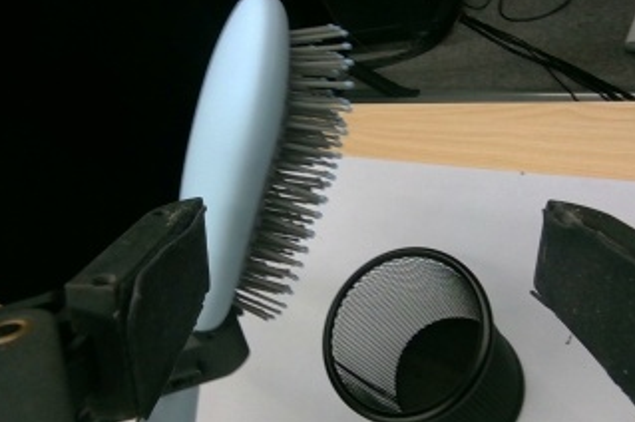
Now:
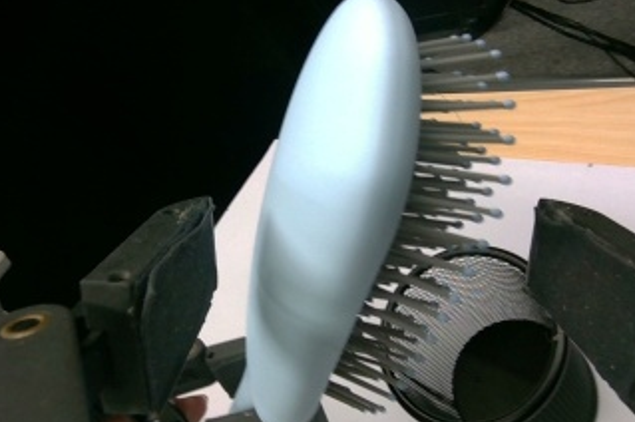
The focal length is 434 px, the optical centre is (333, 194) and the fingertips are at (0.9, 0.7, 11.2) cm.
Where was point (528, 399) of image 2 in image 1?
[458, 388]
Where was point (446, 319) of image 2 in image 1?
[390, 318]
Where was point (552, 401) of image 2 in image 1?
[478, 388]
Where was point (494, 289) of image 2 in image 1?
[433, 289]
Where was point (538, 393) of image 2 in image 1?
[466, 381]
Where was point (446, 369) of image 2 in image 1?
[389, 366]
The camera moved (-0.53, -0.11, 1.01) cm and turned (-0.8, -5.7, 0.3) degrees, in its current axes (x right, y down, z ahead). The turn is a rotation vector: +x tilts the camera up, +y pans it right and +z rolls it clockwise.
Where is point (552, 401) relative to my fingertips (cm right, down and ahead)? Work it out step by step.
In image 1: (478, 388)
Lens distortion: small
Without the rotation = (478, 388) rotated by (0.8, 5.7, -0.3) degrees = (528, 387)
Disparity in x = 528 − 552 = -24 px
Pixels from centre = 528 − 333 = 195 px
Depth = (focal length × move right − pixels from centre × move ahead) ÷ disparity = (434 × (-0.53) − 195 × 1.01) ÷ (-24) = (-230.02 − 196.95) ÷ (-24) = -426.97 ÷ (-24) = 17.8 cm
Right of the camera ≈ 9.1 cm
Down from the camera ≈ 8.6 cm
Offset = (right, down, depth) − fingertips = (9.1, 8.6, 17.8) − (0.9, 0.7, 11.2) = (8.2, 7.9, 6.6) cm
Would the fingertips close on that exact spot? no
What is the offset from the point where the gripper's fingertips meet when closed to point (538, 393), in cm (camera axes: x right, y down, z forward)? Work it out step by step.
In image 1: (466, 381)
Lens distortion: small
Without the rotation = (466, 381) rotated by (0.8, 5.7, -0.3) degrees = (515, 380)
Disparity in x = 515 − 538 = -23 px
Pixels from centre = 515 − 333 = 182 px
Depth = (focal length × move right − pixels from centre × move ahead) ÷ disparity = (434 × (-0.53) − 182 × 1.01) ÷ (-23) = (-230.02 − 183.82) ÷ (-23) = -413.84 ÷ (-23) = 18.0 cm
Right of the camera = (x − centre x) × depth ÷ focal length = (538 − 333) × 18.0 ÷ 434 = 8.5 cm
Down from the camera = (y − centre y) × depth ÷ focal length = (393 − 194) × 18.0 ÷ 434 = 8.3 cm
Offset = (right, down, depth) − fingertips = (8.5, 8.3, 18.0) − (0.9, 0.7, 11.2) = (7.6, 7.6, 6.8) cm
Would the fingertips close on that exact spot? no
